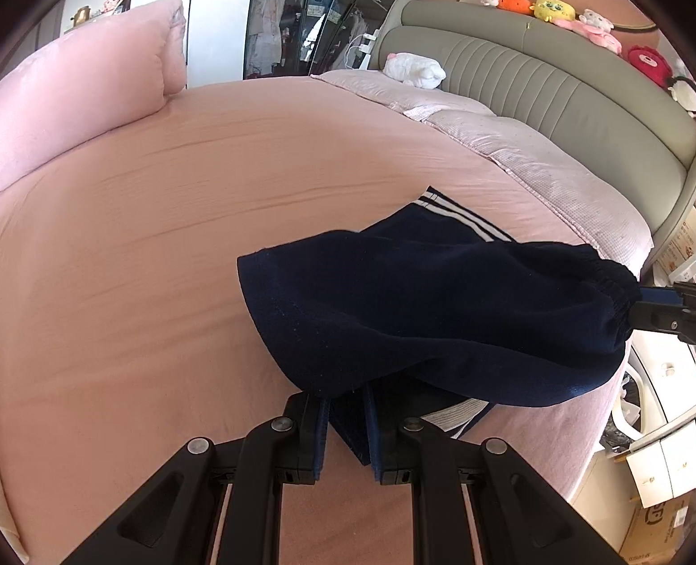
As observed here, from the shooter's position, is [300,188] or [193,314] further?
[300,188]

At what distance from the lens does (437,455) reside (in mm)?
60

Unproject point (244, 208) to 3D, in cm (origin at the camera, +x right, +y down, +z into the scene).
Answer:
(-10.4, -7.6, 25.9)

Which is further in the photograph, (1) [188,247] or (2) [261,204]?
(2) [261,204]

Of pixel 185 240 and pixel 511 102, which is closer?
pixel 185 240

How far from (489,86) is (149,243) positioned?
1.168 meters

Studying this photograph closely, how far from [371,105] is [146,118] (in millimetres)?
633

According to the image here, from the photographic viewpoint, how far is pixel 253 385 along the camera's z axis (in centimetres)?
14.9

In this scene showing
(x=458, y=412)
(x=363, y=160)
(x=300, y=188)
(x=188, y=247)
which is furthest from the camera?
(x=363, y=160)

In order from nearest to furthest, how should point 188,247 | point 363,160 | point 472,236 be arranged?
point 188,247 → point 472,236 → point 363,160

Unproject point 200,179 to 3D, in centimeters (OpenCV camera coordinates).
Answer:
(-17.9, -12.8, 29.0)

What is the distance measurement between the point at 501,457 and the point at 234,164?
0.385m

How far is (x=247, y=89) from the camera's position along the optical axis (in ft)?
2.389

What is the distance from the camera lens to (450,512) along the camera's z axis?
4.1cm

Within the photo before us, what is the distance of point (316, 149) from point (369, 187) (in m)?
0.125

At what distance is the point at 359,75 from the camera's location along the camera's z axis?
934mm

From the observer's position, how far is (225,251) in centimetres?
21.6

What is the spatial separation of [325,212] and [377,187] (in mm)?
93

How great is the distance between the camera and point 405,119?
0.644m

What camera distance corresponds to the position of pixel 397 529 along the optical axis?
103 millimetres

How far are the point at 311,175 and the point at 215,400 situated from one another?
274 millimetres

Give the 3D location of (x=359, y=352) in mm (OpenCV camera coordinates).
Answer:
(4, 26, 102)

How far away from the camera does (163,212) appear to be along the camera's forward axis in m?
0.241
